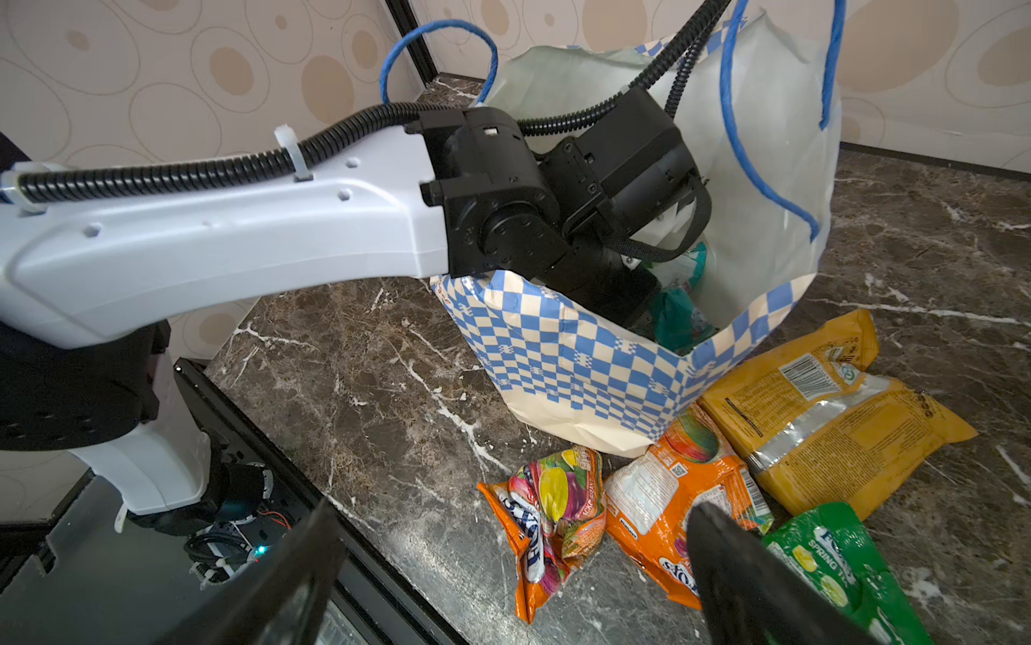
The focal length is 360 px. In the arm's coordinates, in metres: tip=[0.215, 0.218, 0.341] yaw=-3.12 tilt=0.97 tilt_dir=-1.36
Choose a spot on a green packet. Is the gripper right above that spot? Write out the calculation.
Green packet: pixel (825, 547)
Where the gripper would land: (590, 524)
Error right in the image ≈ 0.184 m
Error up in the image ≈ -0.013 m
Image right, in the arm's axes = (cos(yaw), sin(yaw)) = (cos(-3.12), sin(-3.12)) = (-1.000, -0.022)
Image up, in the arm's axes = (-sin(yaw), cos(yaw)) = (0.022, -1.000)
Move = error right × image right + error up × image up = 0.184 × (-1.000, -0.022) + (-0.013) × (0.022, -1.000) = (-0.184, 0.009) m
Target = tip + move = (0.215, 0.218) + (-0.184, 0.009) = (0.031, 0.227) m
Distance to move = √((-0.184)² + 0.009²) = 0.184 m
Lined up (within 0.02 m)? 0.184 ≥ 0.02, so no
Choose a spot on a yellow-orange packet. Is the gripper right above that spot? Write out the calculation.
Yellow-orange packet: pixel (832, 431)
Where the gripper would land: (590, 524)
Error right in the image ≈ 0.224 m
Error up in the image ≈ 0.073 m
Image right, in the arm's axes = (cos(yaw), sin(yaw)) = (cos(-3.12), sin(-3.12)) = (-1.000, -0.022)
Image up, in the arm's axes = (-sin(yaw), cos(yaw)) = (0.022, -1.000)
Move = error right × image right + error up × image up = 0.224 × (-1.000, -0.022) + 0.073 × (0.022, -1.000) = (-0.222, -0.078) m
Target = tip + move = (0.215, 0.218) + (-0.222, -0.078) = (-0.007, 0.140) m
Distance to move = √((-0.222)² + (-0.078)²) = 0.235 m
Lined up (within 0.02 m)? 0.235 ≥ 0.02, so no
